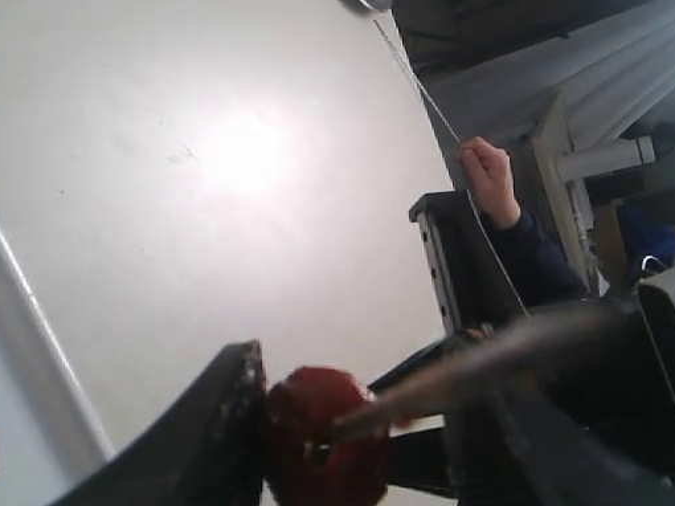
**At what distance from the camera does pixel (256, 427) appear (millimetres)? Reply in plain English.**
Approximately 110 mm.

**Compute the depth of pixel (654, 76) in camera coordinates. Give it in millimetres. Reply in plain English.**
I'd estimate 1915 mm.

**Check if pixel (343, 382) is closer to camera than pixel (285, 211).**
Yes

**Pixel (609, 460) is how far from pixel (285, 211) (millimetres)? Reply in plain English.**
approx 417 mm

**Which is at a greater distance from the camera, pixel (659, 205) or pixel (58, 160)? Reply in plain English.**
Pixel (659, 205) is further.

